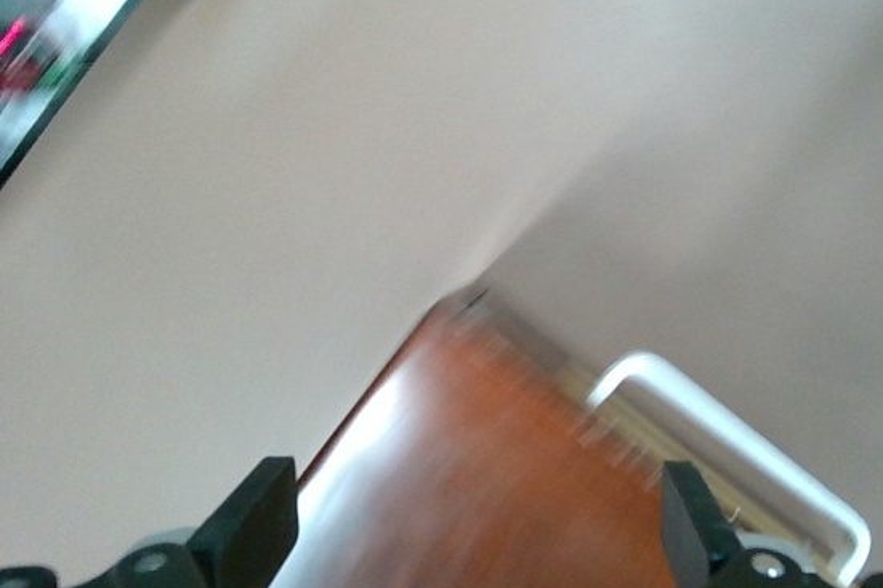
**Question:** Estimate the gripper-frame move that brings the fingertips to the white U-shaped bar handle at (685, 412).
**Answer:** 11 cm to the right, 5 cm down and 21 cm forward

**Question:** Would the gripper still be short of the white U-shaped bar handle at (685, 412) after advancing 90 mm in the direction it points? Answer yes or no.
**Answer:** yes

